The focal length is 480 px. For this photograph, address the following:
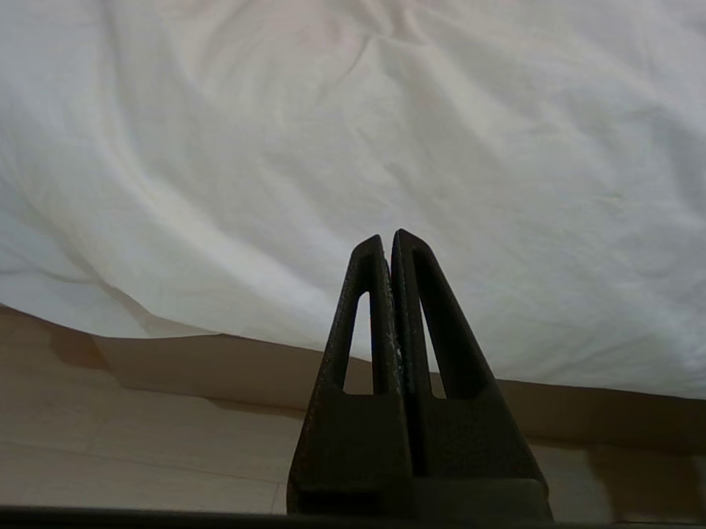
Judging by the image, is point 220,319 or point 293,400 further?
point 293,400

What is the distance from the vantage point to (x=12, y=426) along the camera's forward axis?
801mm

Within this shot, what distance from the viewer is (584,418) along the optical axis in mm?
704

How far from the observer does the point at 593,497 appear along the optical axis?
2.310 feet

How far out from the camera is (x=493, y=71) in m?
0.38

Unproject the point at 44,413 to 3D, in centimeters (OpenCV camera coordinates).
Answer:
(-54.0, 26.1, 81.6)

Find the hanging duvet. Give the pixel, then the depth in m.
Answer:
[390, 148], 0.384 m

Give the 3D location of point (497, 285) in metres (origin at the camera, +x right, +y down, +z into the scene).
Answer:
(0.114, 0.017, 0.374)

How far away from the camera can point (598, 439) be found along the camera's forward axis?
2.449 ft

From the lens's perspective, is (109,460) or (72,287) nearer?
(72,287)

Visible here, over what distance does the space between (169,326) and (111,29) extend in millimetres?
293

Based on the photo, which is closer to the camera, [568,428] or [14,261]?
[14,261]

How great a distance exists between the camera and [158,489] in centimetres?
72.5

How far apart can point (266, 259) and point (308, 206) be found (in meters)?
0.05

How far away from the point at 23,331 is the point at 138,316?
572 millimetres

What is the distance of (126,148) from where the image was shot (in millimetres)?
373

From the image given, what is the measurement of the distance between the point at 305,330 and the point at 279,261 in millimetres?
60

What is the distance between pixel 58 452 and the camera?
768 millimetres
